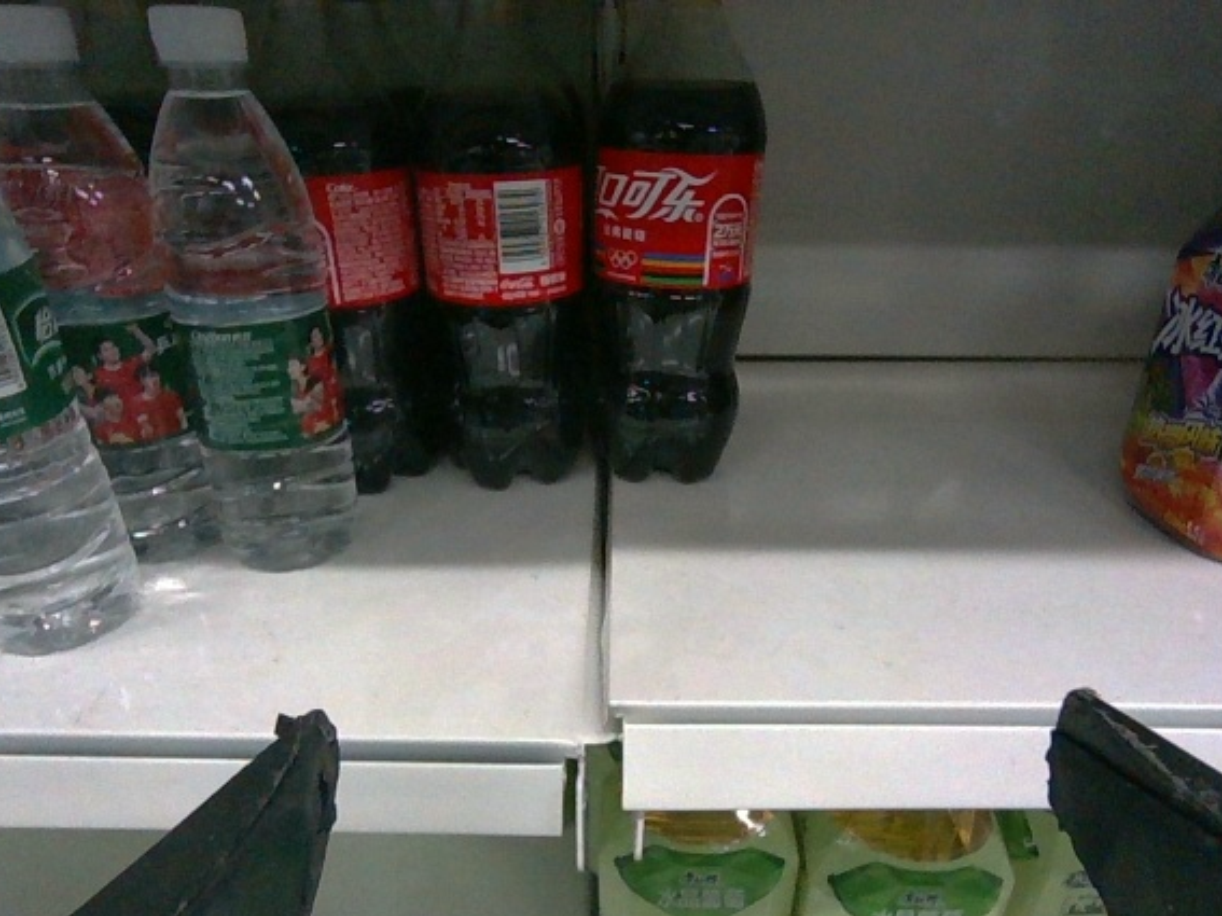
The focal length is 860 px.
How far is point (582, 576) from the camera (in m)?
0.390
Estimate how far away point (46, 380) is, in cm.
30.2
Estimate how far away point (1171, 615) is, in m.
0.347
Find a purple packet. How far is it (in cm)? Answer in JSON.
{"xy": [1207, 389], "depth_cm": 36.2}
